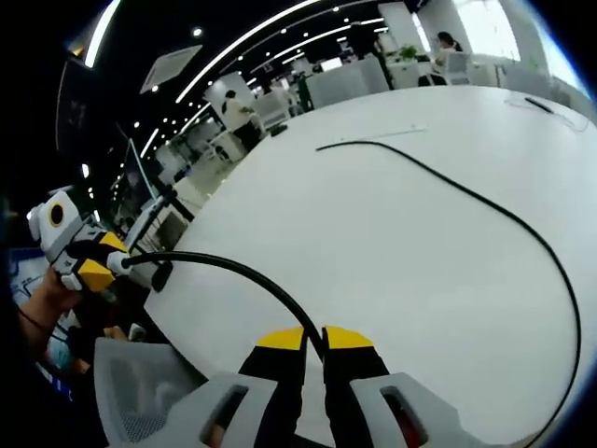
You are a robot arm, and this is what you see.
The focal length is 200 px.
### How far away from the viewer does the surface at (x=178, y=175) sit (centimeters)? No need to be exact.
I'd say 466 centimeters.

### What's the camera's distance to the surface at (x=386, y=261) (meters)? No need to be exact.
Looks like 0.22 meters.

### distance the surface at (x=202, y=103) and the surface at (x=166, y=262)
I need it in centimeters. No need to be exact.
~650 centimeters

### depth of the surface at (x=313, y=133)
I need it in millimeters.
It's roughly 664 millimeters from the lens.

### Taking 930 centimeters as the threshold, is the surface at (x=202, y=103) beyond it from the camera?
No

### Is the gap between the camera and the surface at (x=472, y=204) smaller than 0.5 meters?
Yes

